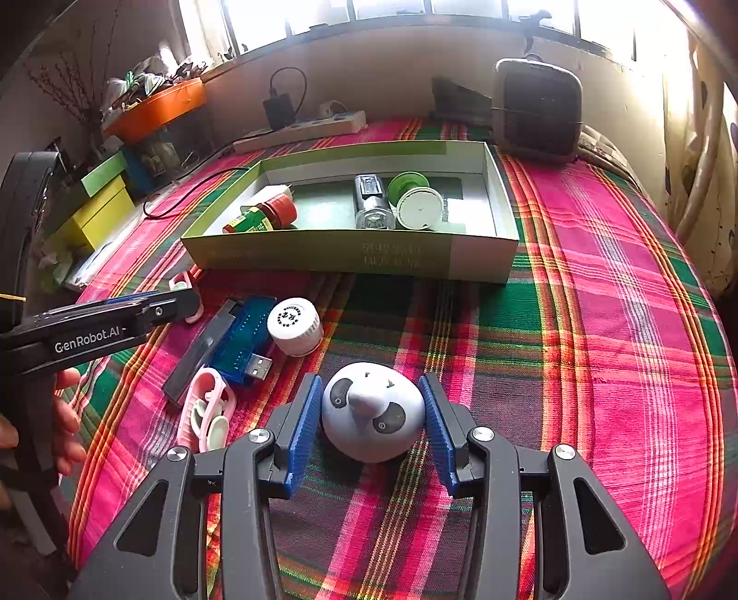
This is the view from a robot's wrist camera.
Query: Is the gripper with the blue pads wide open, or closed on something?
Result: The gripper is closed on an object held between its pads.
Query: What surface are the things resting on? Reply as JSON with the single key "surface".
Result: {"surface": "table covered with a cloth"}
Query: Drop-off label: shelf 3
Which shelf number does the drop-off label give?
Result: Shelf 3
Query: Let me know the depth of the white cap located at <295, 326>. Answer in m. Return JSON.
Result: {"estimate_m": 0.138}
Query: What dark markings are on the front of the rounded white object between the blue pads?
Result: Dark panda-like eye patches
